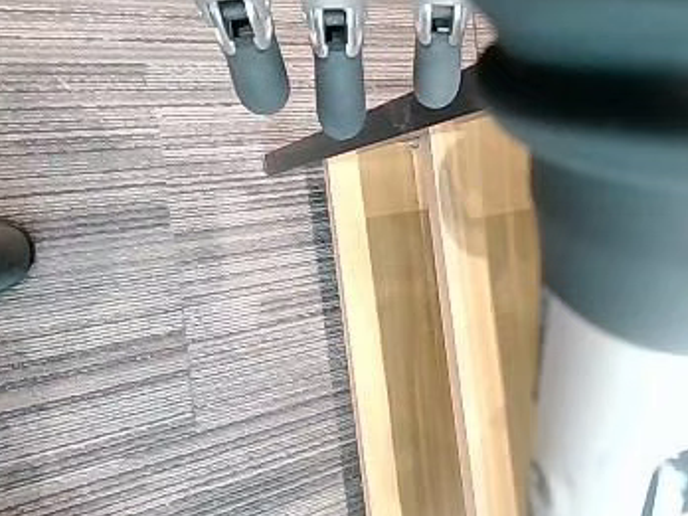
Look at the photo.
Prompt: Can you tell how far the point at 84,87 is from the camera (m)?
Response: 0.501 m

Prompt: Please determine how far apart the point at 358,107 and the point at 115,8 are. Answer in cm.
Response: 42.3 cm

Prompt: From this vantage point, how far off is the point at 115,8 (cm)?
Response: 50.6 cm

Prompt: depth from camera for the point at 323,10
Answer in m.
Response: 0.143 m

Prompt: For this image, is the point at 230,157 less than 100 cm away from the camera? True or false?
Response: true

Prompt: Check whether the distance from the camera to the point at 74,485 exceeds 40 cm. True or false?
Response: true

